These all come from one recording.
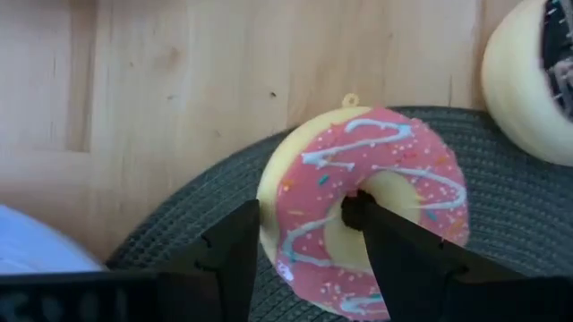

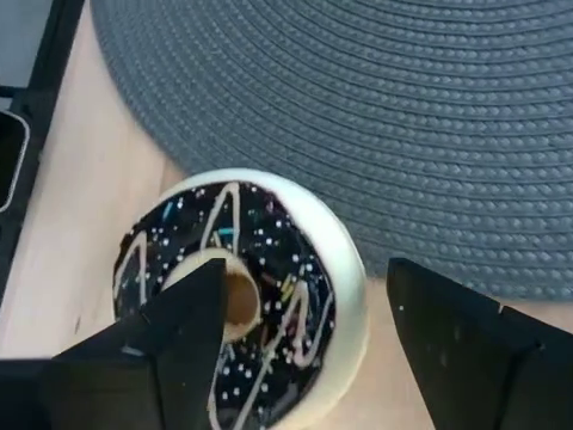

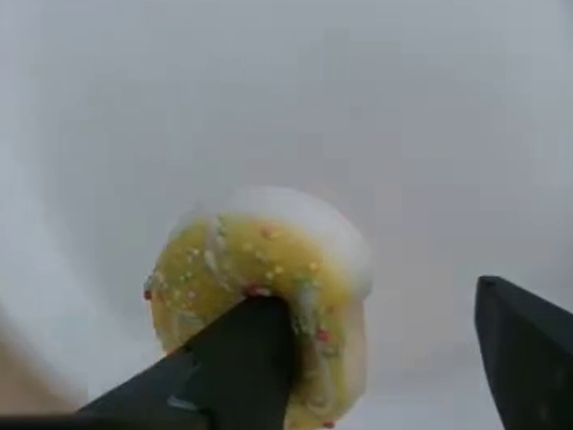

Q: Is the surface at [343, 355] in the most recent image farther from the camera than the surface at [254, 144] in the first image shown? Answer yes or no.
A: no
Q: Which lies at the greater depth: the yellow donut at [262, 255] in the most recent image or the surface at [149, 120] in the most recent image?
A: the surface at [149, 120] in the most recent image
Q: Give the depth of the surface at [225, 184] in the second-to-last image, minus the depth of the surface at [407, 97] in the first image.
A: -30 mm
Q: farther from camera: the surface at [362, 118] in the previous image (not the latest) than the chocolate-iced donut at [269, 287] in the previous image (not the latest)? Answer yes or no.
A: yes
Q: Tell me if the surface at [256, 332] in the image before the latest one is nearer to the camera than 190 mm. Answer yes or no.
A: yes
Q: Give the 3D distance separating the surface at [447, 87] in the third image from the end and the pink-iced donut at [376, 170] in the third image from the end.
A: 74 mm
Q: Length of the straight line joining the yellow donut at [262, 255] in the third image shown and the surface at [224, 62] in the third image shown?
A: 70 mm
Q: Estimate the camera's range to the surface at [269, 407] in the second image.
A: 101 mm
